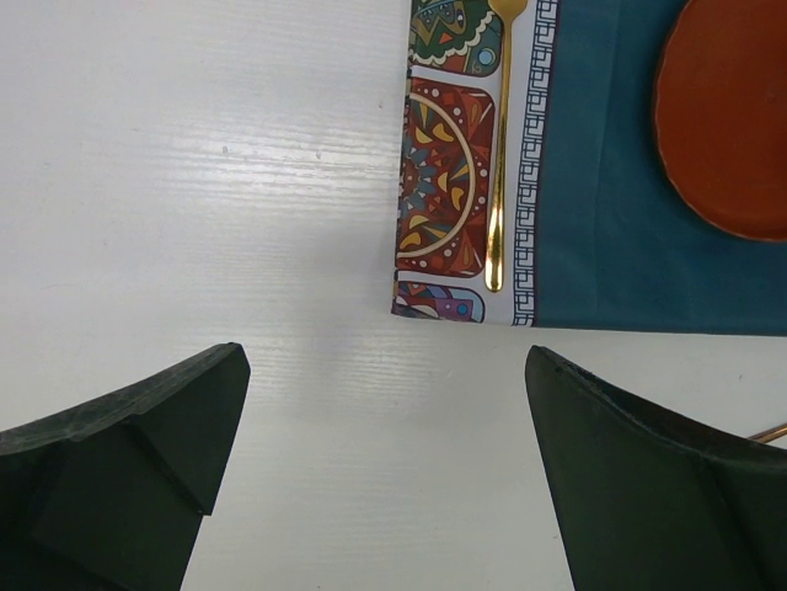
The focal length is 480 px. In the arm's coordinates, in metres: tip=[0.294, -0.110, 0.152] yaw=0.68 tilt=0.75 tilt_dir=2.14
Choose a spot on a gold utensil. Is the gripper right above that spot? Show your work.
Gold utensil: at (497, 185)
Going straight down, the gripper lands at: (370, 292)
Gap right in the picture ≈ 0.074 m
Gap up in the picture ≈ 0.063 m
Picture right, in the arm's axes = (cos(yaw), sin(yaw)) = (cos(0.68), sin(0.68)) = (0.778, 0.629)
Picture up, in the arm's axes = (-sin(yaw), cos(yaw)) = (-0.629, 0.778)
Move = gap right × picture right + gap up × picture up = 0.074 × (0.778, 0.629) + 0.063 × (-0.629, 0.778) = (0.018, 0.096) m
Goal = tip + move = (0.294, -0.110) + (0.018, 0.096) = (0.312, -0.014) m
Length of the move = √(0.018² + 0.096²) = 0.098 m
Lined up (within 0.02 m)? 0.098 ≥ 0.02, so no
